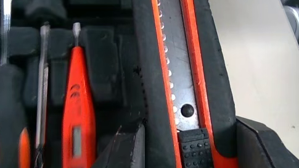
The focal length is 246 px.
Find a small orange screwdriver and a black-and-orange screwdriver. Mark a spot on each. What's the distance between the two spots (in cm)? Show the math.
Small orange screwdriver: pixel (77, 125), depth ≈ 13.6 cm
Black-and-orange screwdriver: pixel (0, 149), depth ≈ 12.4 cm
Gap across the image ≈ 3.7 cm
Depth gap = 13.6 - 12.4 = 1.2 cm
Distance = √(gap across the image² + depth gap²) = √(3.7² + 1.2²) = 3.9 cm
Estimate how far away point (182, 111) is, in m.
0.105
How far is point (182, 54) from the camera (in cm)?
11.0
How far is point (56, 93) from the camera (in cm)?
14.5
